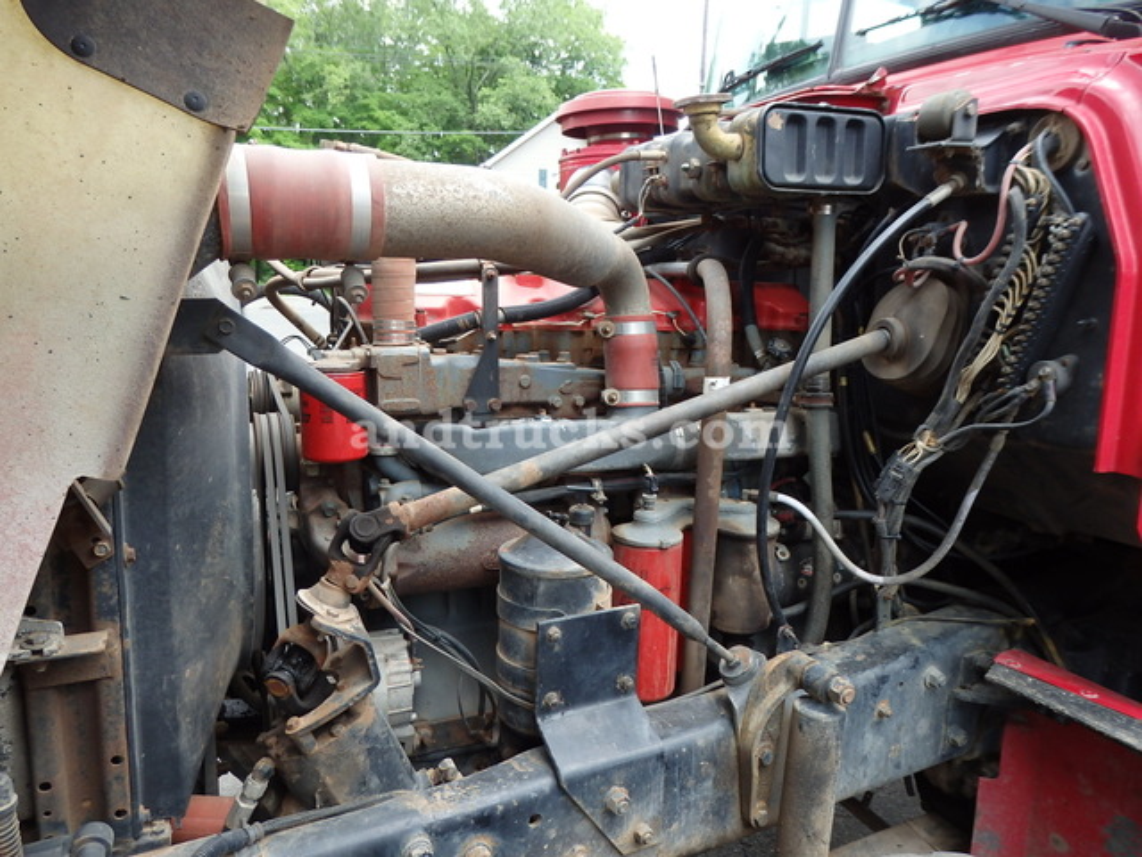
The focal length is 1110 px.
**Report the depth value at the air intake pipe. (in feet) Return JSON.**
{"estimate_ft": 4.7}

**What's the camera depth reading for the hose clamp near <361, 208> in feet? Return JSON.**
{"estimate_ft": 4.5}

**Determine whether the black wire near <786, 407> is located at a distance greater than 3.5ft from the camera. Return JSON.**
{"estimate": true}

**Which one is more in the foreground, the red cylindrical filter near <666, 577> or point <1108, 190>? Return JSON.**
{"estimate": "point <1108, 190>"}

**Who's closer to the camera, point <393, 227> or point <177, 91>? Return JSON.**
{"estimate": "point <177, 91>"}

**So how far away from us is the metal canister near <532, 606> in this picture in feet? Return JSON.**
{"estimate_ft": 5.3}

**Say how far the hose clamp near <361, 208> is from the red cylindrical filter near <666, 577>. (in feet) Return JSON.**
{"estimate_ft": 2.6}

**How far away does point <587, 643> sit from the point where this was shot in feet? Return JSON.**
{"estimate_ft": 5.3}

